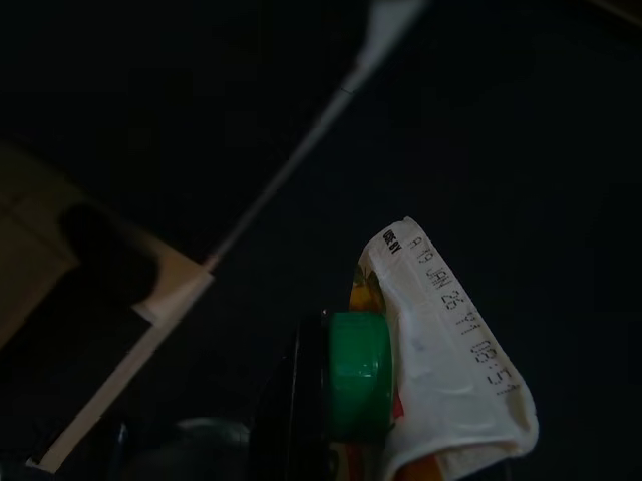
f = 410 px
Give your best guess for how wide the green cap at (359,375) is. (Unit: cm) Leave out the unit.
1.3

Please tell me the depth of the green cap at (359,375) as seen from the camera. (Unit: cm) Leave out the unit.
7.9

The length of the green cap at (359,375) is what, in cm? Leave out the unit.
2.6

